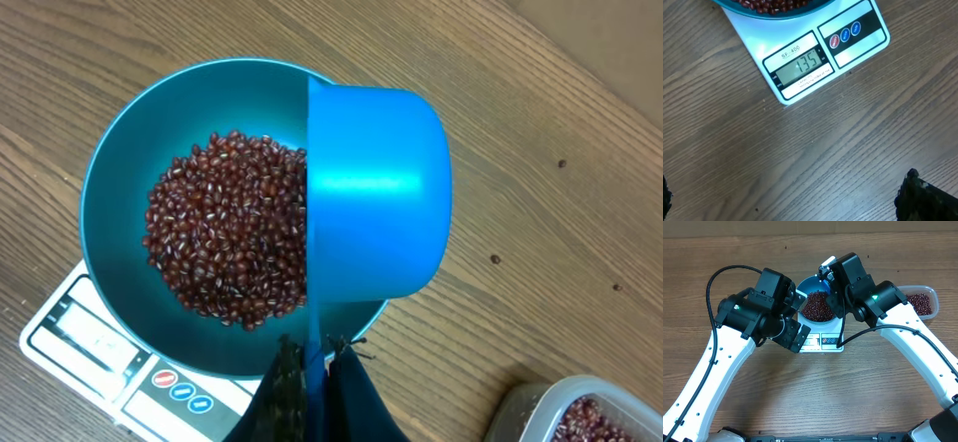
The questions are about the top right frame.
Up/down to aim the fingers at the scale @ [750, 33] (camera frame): Up
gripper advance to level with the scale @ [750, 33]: 20.6 cm
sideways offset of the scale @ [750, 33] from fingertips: Left by 4.2 cm
